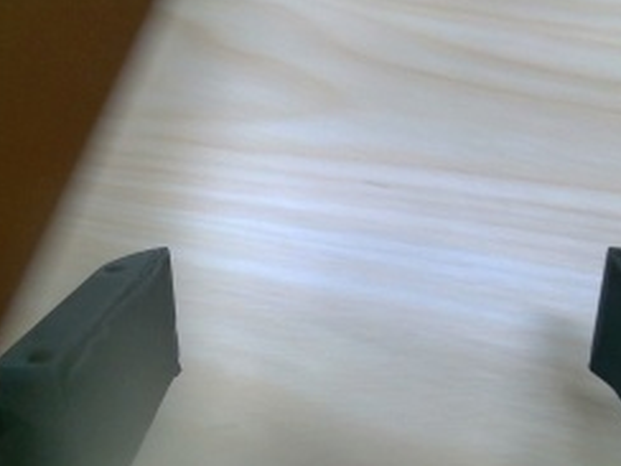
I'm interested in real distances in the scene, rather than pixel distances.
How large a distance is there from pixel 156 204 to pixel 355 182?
0.054 metres

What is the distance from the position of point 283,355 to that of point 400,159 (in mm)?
56

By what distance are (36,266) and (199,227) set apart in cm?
4.7

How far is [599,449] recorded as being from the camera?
10.9 cm

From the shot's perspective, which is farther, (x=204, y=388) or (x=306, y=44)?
(x=306, y=44)

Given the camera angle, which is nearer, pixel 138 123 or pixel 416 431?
pixel 416 431

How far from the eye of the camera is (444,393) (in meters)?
0.119

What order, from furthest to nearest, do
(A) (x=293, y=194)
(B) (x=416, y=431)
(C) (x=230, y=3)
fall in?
1. (C) (x=230, y=3)
2. (A) (x=293, y=194)
3. (B) (x=416, y=431)

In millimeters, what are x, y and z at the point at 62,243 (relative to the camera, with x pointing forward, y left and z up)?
(154, 68, -3)

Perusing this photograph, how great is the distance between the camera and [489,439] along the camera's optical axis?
0.375 ft

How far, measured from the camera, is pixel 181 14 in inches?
6.75

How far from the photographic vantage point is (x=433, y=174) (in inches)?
5.36

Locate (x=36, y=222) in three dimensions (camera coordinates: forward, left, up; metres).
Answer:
(0.150, 0.073, 0.003)

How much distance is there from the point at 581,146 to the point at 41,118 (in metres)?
0.134

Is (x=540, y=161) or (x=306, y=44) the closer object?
(x=540, y=161)

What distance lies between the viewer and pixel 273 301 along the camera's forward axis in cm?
13.5

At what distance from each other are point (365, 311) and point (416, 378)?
0.019 meters

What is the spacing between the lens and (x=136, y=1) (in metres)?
0.165

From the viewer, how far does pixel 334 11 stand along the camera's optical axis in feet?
0.522

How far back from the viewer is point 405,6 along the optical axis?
0.505 ft

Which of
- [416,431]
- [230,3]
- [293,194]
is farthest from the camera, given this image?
[230,3]

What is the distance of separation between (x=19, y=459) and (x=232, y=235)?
8.4 cm

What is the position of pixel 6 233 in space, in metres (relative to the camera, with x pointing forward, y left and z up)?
(0.142, 0.076, 0.000)
